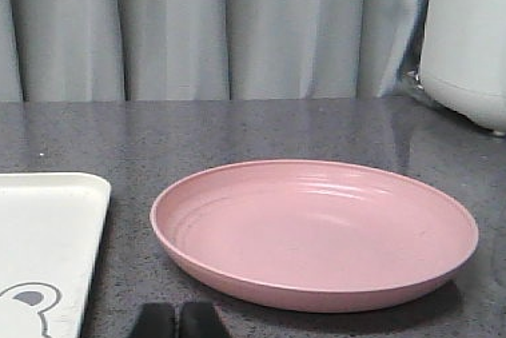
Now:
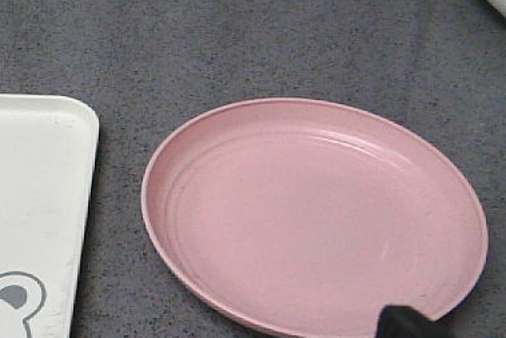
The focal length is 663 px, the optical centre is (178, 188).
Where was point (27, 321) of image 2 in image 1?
[42, 313]
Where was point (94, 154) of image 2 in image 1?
[106, 204]
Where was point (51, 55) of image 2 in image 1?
[67, 159]
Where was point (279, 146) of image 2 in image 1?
[277, 196]
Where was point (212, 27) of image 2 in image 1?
[211, 139]
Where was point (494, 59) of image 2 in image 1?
[468, 148]
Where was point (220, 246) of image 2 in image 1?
[227, 259]
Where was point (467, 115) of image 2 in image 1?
[449, 180]
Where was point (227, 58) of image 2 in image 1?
[226, 155]
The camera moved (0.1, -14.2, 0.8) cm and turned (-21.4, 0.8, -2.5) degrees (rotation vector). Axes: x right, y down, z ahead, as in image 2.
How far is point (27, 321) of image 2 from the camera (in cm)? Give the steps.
Same point in image 1: (42, 313)
Lens distortion: small
Corrected for the turn = (42, 313) rotated by (21.4, -0.8, 2.5) degrees = (32, 56)
Disparity in y = 56 - 321 = -265 px
Pixels from centre = 56 - 188 = -132 px
Depth = (focal length * move down - pixels from centre * move ahead) / disparity = (663 * (-14.2) - (-132) * 0.8) / (-265) = (-9414.6 - (-105.6)) / (-265) = -9309 / (-265) = 35.1 cm
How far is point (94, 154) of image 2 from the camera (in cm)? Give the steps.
Same point in image 1: (106, 204)
Lens distortion: small
Corrected for the turn = (106, 204) rotated by (21.4, -0.8, 2.5) degrees = (97, -57)
Disparity in y = -57 - 154 = -211 px
Pixels from centre = -57 - 188 = -245 px
Depth = (focal length * move down - pixels from centre * move ahead) / disparity = (663 * (-14.2) - (-245) * 0.8) / (-211) = (-9414.6 - (-196)) / (-211) = -9218.6 / (-211) = 43.7 cm
